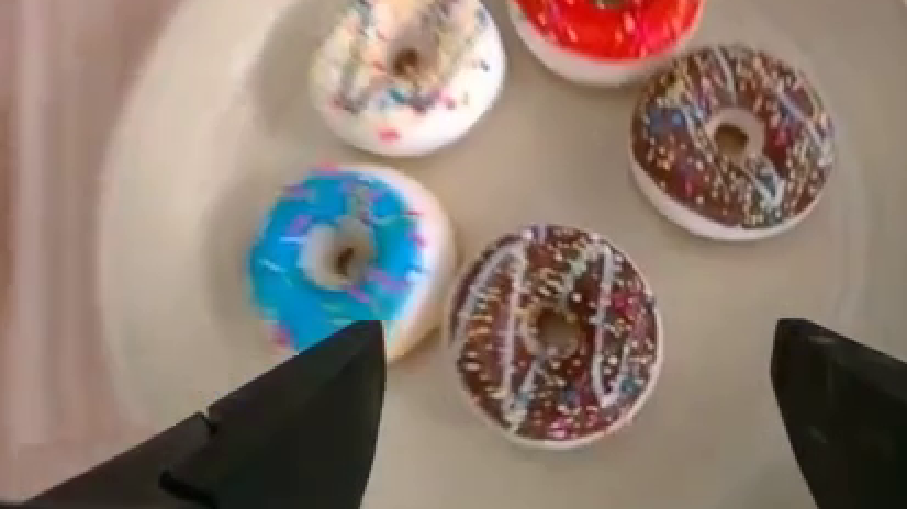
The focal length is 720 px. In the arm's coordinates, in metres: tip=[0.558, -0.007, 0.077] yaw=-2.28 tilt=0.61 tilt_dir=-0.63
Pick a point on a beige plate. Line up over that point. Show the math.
Beige plate: pixel (203, 71)
Spot straight below the gripper: (584, 366)
Gap right in the picture ≈ -0.092 m
Gap up in the picture ≈ 0.072 m
Picture right, in the arm's axes = (cos(yaw), sin(yaw)) = (cos(-2.28), sin(-2.28)) = (-0.651, -0.759)
Picture up, in the arm's axes = (-sin(yaw), cos(yaw)) = (0.759, -0.651)
Move = gap right × picture right + gap up × picture up = -0.092 × (-0.651, -0.759) + 0.072 × (0.759, -0.651) = (0.115, 0.023) m
New position = tip + move = (0.558, -0.007) + (0.115, 0.023) = (0.673, 0.016) m
Length of the move = √(0.115² + 0.023²) = 0.117 m
Lined up already (within 0.02 m)? 0.117 ≥ 0.02, so no
